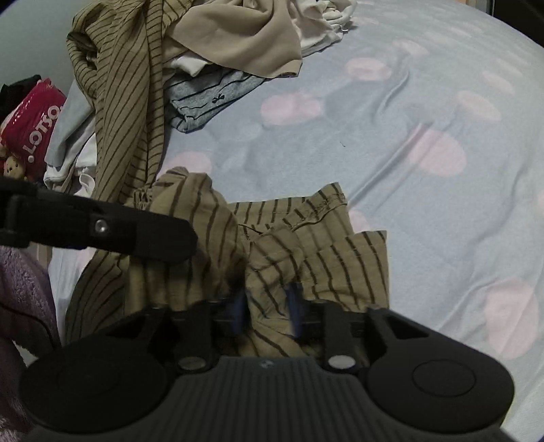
[request] In this photo, does the small dark bow at (x=214, y=100) lie less than 20cm from the point the shot was taken from?
[reply] no
[request] How far is it from the plain beige cloth at (x=245, y=44) over to the point at (x=363, y=44)? Answer in cm.
[reply] 21.3cm
[request] The point at (x=157, y=223): less than 4cm from camera?
[reply] no
[request] Guess how far the plain beige cloth at (x=245, y=44) is from the lens. Answer in cm.
[reply] 27.2cm
[request] What's the straight distance from the point at (x=157, y=223) over to the point at (x=383, y=59)? Answer in cm.
[reply] 38.8cm
[request] Can you tell how far the point at (x=383, y=59) is from the camera? Answer in cm.
[reply] 29.2cm
[request] Which of these is closer to the viewer: the point at (x=363, y=44) or the point at (x=67, y=288)?
[reply] the point at (x=67, y=288)
